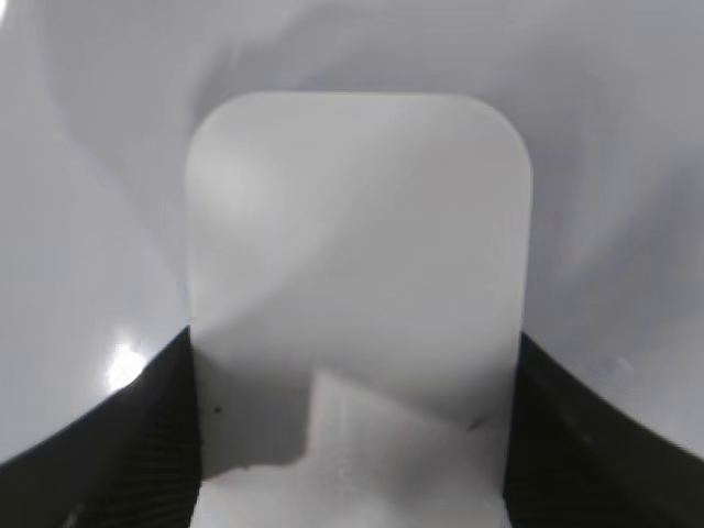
Prompt: Please tell me the depth of the surface at (x=505, y=15) as seen from the camera.
Response: It's about 0.11 m away.

Prompt: Depth-wise, the surface at (x=210, y=450) or the surface at (x=24, y=488): which comes first?
Response: Should be the surface at (x=24, y=488).

Prompt: Would the surface at (x=547, y=152) be farther from the viewpoint than the surface at (x=540, y=421)? Return a boolean.
Response: true

Prompt: Please report the distance between the lens and the surface at (x=381, y=442).
Response: It's roughly 0.11 m from the lens.

